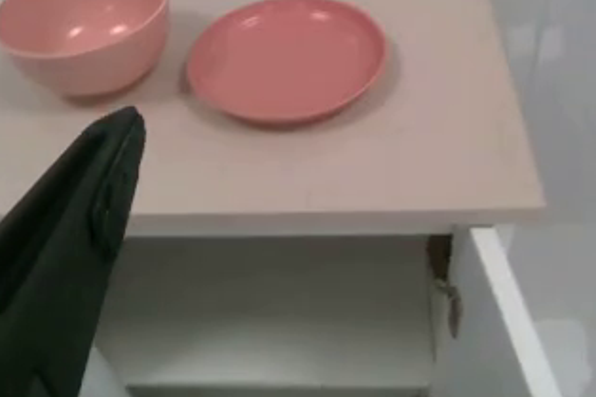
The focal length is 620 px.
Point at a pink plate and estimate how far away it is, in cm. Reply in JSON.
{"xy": [287, 59], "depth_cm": 55.3}
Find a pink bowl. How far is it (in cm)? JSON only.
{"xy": [80, 21], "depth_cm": 56.9}
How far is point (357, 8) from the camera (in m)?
0.60
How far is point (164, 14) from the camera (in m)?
0.50
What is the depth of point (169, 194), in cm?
44.8
